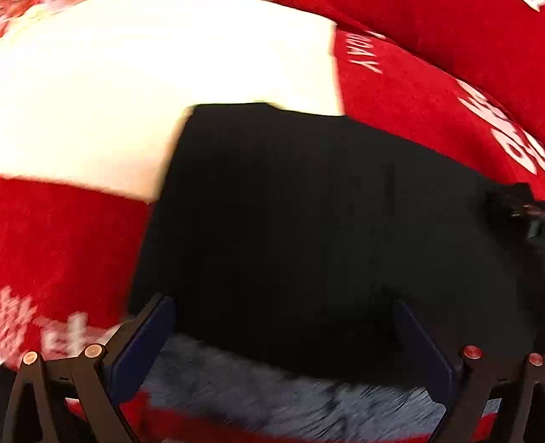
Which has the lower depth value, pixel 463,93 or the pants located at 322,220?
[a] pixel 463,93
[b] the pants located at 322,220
[b] the pants located at 322,220

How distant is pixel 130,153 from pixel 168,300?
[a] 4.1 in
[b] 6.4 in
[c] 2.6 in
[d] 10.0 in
[a] 4.1 in

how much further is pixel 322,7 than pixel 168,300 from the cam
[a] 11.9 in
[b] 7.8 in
[b] 7.8 in

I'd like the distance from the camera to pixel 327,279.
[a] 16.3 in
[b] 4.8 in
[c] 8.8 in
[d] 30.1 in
[b] 4.8 in

